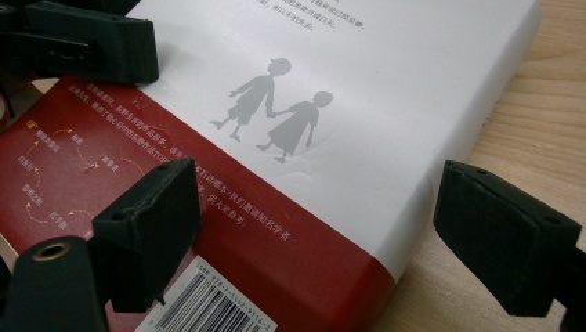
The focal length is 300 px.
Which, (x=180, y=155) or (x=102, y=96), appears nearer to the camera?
(x=180, y=155)

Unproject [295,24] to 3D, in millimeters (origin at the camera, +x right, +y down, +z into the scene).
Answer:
(1, -60, 126)

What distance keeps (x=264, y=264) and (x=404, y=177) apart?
0.169 feet

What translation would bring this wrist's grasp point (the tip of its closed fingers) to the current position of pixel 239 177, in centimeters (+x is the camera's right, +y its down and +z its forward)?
(-2.9, -0.2, 0.5)

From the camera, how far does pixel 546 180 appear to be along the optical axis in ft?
0.42

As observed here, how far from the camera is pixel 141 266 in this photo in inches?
2.52

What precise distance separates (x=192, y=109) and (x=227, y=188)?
0.134 feet

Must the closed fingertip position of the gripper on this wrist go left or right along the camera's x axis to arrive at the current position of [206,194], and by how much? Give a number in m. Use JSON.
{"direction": "left", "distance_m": 0.041}

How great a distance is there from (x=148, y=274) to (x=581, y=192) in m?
0.16

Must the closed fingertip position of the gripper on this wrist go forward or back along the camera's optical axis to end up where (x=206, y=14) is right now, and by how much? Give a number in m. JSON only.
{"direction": "forward", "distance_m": 0.036}

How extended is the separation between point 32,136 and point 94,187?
0.05 metres

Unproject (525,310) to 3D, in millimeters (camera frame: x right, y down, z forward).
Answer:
(51, 32, 65)

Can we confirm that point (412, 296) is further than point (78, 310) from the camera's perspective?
Yes

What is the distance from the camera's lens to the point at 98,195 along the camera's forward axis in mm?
106

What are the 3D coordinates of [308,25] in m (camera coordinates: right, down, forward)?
(0.007, -0.058, 0.124)

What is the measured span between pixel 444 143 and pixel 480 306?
0.06 meters

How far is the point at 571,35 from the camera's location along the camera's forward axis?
16.5cm

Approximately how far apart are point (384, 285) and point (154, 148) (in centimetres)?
9.6

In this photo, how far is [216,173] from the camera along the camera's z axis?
0.386 ft

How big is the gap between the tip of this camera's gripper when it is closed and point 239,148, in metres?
0.03

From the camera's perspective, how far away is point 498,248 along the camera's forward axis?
0.230 feet

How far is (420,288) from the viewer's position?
118mm

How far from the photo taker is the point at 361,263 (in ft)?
0.32

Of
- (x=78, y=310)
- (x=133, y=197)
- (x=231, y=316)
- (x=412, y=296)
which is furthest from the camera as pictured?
(x=412, y=296)

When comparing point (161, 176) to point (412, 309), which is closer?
point (161, 176)

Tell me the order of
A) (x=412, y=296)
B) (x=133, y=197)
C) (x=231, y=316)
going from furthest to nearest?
1. (x=412, y=296)
2. (x=231, y=316)
3. (x=133, y=197)

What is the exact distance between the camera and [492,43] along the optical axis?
11.0 centimetres
